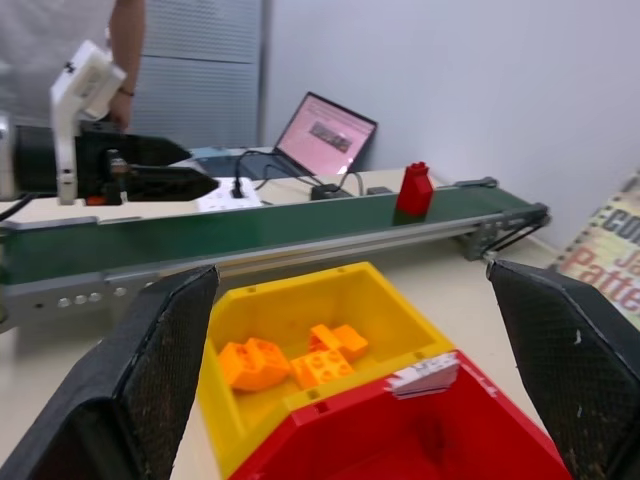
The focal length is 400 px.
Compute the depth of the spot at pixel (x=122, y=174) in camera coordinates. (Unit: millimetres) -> 295 mm
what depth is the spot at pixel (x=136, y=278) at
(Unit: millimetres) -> 328 mm
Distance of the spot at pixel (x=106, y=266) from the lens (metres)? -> 0.334 m
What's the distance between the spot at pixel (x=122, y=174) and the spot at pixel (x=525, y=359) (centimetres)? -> 29.4 cm
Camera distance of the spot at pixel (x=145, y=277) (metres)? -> 0.332 m
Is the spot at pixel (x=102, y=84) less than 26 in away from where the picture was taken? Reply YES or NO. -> YES
